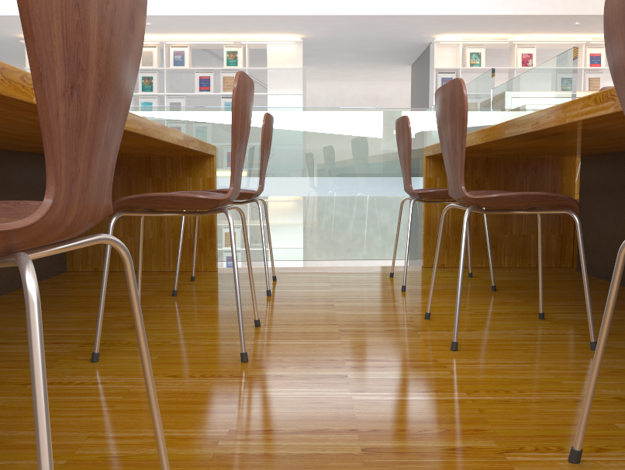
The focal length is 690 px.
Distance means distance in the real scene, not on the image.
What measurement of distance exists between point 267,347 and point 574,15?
7.51 metres

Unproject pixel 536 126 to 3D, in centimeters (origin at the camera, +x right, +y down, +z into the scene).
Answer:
(57, -27, 174)

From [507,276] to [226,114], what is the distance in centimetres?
156

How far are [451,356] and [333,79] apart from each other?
11.6 meters

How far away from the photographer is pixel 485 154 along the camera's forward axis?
3.15 m

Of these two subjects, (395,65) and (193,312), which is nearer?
(193,312)

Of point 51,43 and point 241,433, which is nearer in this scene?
point 51,43

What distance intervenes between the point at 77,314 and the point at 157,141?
0.63 meters

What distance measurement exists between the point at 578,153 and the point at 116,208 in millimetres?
2185

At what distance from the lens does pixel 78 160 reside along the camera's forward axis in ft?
2.21

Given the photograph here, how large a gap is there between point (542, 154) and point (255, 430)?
8.14ft

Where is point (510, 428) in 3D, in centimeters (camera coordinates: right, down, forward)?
(35, 34, 119)

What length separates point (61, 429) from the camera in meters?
1.19

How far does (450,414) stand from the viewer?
4.16 feet

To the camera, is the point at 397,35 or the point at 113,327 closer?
the point at 113,327

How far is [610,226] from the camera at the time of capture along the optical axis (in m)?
2.98

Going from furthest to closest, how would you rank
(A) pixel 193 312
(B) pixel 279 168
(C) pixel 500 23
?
1. (C) pixel 500 23
2. (B) pixel 279 168
3. (A) pixel 193 312

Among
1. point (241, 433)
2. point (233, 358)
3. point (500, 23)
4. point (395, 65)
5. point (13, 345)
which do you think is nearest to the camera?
point (241, 433)

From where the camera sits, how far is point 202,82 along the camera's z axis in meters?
9.18

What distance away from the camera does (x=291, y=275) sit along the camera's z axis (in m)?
3.20

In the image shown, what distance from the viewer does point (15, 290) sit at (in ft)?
8.99

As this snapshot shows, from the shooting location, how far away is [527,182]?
3463 millimetres

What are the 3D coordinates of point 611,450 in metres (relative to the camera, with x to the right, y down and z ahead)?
(0.48, 0.35, 1.10)
